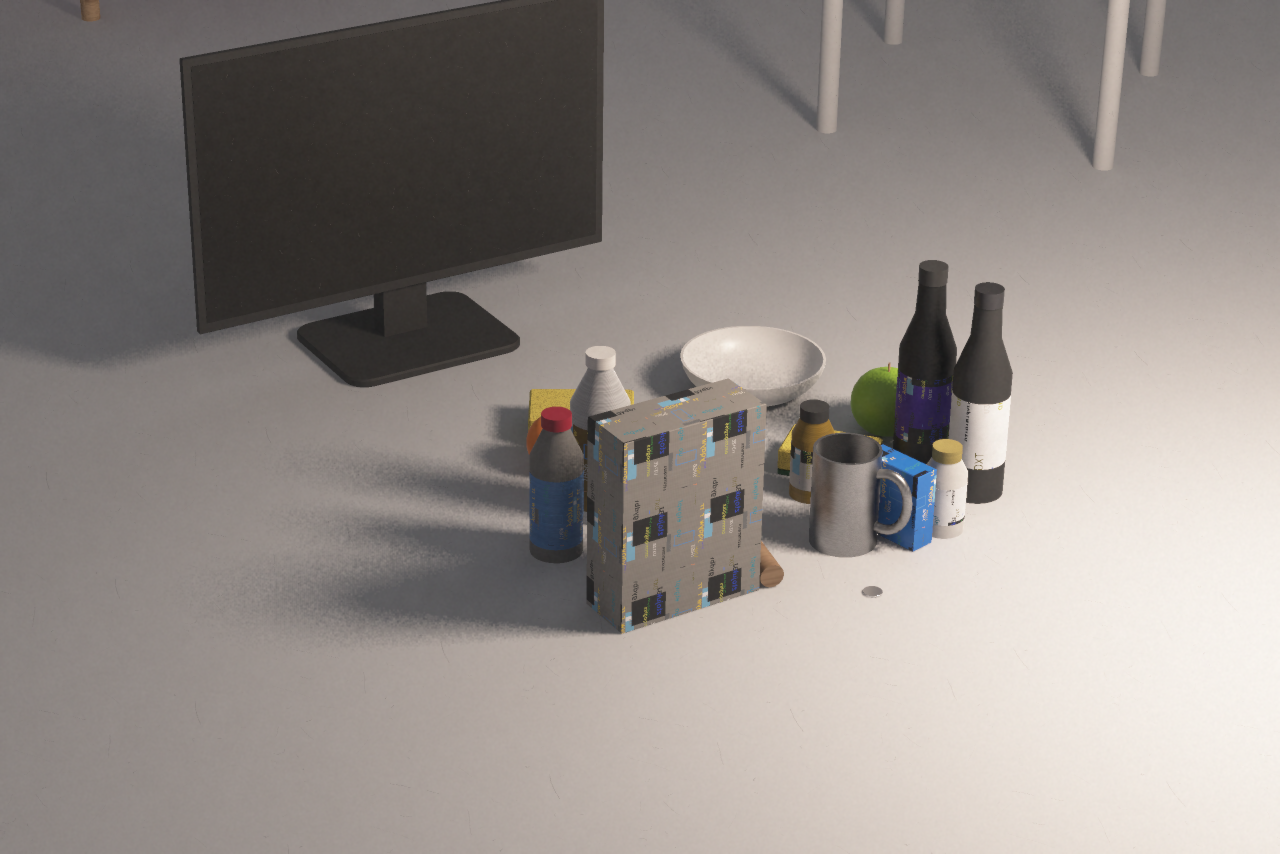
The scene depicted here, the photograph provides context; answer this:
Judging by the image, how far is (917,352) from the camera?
2871mm

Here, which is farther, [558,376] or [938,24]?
[938,24]

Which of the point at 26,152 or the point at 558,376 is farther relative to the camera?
the point at 26,152

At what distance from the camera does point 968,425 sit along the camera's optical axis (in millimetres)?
2848

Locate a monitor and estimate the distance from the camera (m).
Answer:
[393, 175], 3.099 m

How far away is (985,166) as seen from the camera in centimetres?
370.6

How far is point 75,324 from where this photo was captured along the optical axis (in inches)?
127.34

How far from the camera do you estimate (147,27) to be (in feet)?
13.593

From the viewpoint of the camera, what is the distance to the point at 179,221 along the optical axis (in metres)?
3.504

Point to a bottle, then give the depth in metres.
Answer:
[949, 488], 2.793 metres

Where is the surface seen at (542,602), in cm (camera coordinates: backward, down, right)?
(-269.8, 17.0, -9.4)

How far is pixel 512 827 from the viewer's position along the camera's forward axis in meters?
2.370

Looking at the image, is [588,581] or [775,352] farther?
[775,352]

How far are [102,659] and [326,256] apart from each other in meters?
0.661

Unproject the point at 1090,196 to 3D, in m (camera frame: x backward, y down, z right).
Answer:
(-3.620, -0.299, 0.584)

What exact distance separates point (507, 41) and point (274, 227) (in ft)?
1.096

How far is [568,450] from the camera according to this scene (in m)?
2.718

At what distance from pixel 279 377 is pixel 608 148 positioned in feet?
2.582

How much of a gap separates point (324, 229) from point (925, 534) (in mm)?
767
